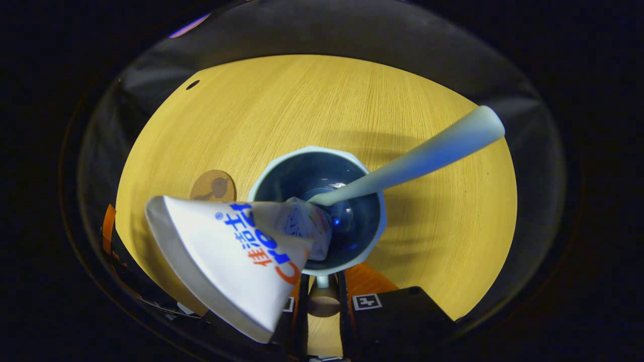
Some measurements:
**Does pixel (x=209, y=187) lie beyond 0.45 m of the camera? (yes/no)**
No

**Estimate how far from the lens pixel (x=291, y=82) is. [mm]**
245 mm

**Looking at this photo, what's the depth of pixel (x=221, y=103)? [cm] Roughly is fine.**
24 cm

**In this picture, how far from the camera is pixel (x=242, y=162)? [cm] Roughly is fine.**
20 cm

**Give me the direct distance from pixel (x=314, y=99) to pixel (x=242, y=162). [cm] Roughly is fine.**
16 cm

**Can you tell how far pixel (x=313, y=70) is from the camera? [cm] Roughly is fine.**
26 cm

